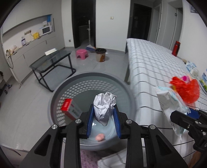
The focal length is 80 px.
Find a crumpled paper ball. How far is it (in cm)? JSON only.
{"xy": [105, 106], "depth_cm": 10.5}
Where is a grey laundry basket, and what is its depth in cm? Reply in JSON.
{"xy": [57, 93], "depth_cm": 23.9}
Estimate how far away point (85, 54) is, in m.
1.877
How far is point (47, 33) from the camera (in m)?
1.527
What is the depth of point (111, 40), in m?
2.038
